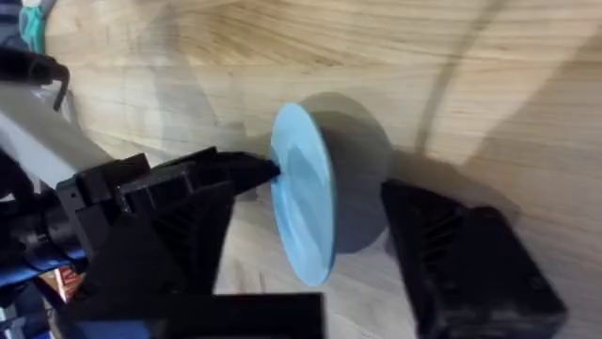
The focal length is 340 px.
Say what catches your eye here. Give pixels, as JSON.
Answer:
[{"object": "plate", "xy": [306, 207]}]

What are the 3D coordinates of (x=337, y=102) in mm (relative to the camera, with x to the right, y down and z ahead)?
(20, -39, 218)

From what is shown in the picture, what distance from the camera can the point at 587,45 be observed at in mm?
135

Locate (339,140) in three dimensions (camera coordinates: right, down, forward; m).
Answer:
(0.022, -0.015, 0.223)

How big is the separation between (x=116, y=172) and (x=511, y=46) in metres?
0.234

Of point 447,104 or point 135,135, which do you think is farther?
point 135,135

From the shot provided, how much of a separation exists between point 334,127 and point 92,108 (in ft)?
1.398

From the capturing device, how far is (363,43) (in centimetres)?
19.7

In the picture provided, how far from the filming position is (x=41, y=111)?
249 millimetres

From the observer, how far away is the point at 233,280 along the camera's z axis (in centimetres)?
34.9

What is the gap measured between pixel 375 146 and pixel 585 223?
0.105 meters

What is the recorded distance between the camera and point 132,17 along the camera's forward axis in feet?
1.186

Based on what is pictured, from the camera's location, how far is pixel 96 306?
104 millimetres

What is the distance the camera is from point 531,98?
15.1 centimetres

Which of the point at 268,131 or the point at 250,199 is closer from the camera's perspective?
the point at 268,131

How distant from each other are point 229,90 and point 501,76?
200 millimetres

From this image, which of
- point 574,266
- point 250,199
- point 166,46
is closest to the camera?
point 574,266

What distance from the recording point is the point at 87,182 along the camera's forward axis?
208mm
